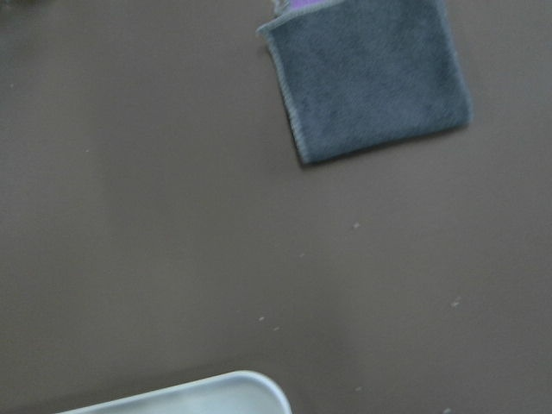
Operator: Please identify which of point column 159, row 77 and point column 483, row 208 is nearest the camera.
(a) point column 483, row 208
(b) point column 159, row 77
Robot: a
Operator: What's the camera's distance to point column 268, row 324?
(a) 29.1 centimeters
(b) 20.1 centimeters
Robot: a
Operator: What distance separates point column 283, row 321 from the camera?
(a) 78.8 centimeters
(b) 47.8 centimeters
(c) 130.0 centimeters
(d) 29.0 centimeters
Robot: d
